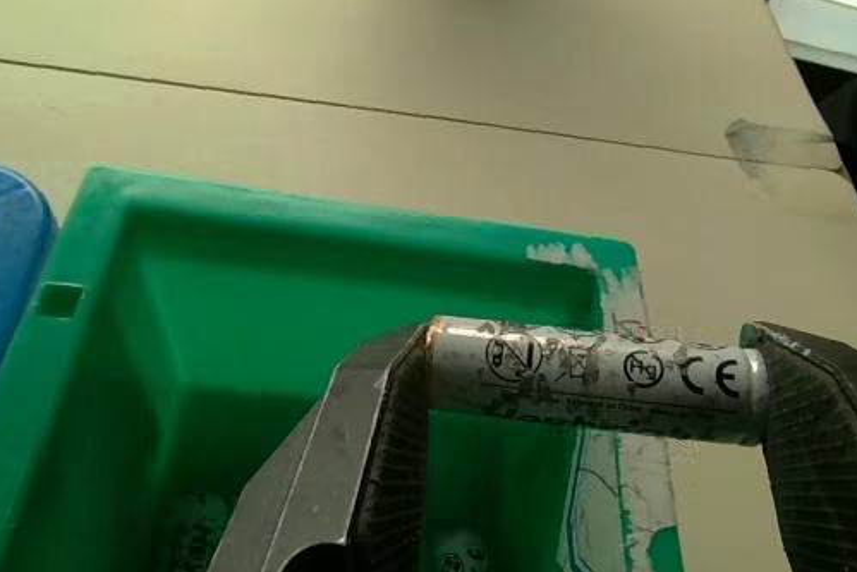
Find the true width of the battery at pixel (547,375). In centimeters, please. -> 1.3 centimeters
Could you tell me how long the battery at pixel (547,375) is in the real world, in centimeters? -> 4.6 centimeters
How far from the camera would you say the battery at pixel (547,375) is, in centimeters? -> 9.4 centimeters
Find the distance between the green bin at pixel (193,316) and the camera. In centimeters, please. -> 15.0 centimeters
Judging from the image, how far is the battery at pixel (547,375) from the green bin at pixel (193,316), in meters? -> 0.091 meters
